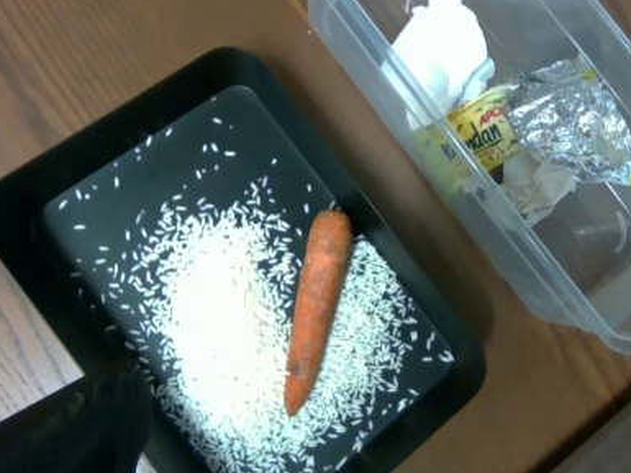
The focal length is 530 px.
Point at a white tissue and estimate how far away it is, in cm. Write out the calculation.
Position in the image: (440, 43)
Opposite edges: (413, 12), (457, 100)
Size in the image = sqrt((457 - 413)^2 + (100 - 12)^2) = 98 px
Real size: about 7.2 cm
Distance from the camera = focal length * real size / size in the image = 530 * 7.2 / 98 = 38.9 cm
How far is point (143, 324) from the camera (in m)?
0.334
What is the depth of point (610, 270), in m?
0.398
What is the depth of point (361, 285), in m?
0.362
